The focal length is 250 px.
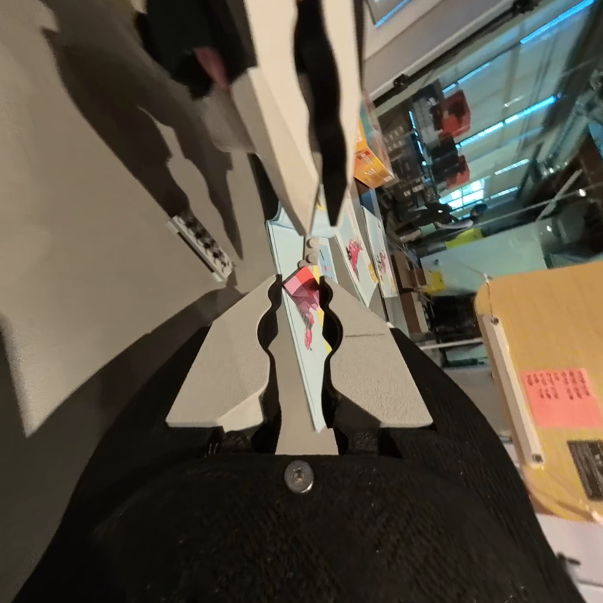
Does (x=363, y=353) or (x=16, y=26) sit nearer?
(x=363, y=353)

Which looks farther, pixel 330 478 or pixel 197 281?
pixel 197 281

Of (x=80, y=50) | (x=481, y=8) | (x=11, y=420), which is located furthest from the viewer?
(x=481, y=8)

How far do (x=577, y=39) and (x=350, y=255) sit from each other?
526.6 centimetres

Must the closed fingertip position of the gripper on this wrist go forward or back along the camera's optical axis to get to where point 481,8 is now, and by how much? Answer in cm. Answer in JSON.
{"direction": "forward", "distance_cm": 211.7}

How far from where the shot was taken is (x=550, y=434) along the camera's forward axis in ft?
1.172

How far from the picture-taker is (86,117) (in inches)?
5.13

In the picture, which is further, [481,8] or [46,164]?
[481,8]

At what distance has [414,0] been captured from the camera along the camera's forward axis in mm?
2424

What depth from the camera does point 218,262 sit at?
0.558ft

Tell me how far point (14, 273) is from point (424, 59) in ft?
12.881

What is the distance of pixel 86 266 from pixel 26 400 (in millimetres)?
57

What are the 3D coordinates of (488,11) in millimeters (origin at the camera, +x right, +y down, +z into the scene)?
(1659, -2574, 2248)

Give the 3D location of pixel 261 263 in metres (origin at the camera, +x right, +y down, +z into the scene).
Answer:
(-0.034, -0.033, 0.219)

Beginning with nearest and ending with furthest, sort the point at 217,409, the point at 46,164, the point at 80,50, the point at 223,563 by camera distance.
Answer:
the point at 223,563 → the point at 217,409 → the point at 46,164 → the point at 80,50

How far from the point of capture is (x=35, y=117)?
11.2cm

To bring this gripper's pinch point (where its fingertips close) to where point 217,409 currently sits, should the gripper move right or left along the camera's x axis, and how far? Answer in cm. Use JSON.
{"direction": "left", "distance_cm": 2.2}

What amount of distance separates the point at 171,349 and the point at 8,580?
0.088m

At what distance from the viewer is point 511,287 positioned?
42.0 centimetres

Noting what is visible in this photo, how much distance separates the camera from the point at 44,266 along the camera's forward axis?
4.08 inches

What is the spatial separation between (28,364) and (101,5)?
0.211 m

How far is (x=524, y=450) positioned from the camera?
0.350m

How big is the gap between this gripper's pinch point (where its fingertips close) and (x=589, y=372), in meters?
0.477

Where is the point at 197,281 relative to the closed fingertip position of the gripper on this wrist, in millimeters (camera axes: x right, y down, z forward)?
(-66, 1, 8)

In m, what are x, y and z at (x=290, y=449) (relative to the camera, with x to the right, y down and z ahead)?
(-0.009, 0.114, 0.195)

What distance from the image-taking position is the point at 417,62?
8.497 feet

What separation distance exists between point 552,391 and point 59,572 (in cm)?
52.9
